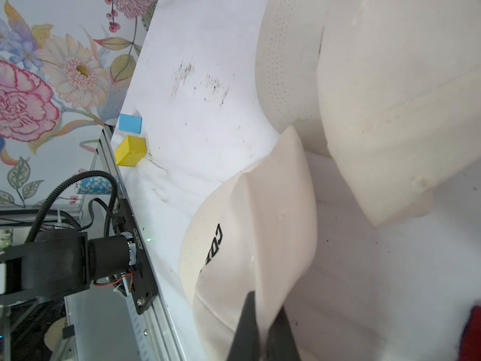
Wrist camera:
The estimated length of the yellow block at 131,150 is 6 centimetres.
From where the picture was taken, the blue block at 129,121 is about 40 centimetres away.
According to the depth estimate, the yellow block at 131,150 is 37 centimetres from the camera.
